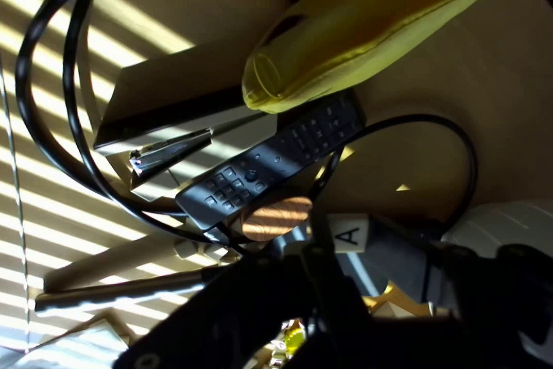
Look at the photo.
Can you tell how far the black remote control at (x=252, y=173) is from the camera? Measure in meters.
0.327
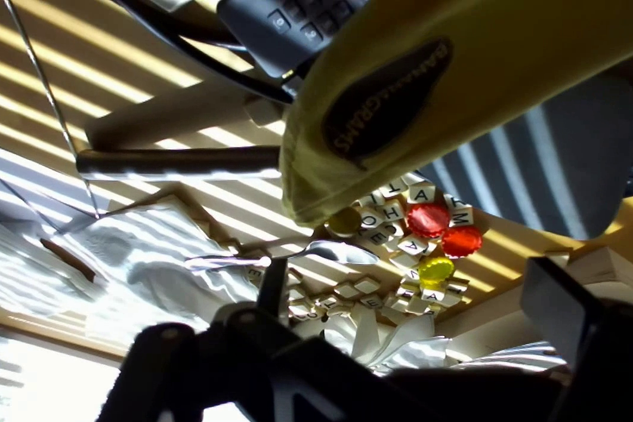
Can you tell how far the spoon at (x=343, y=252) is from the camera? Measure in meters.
0.368
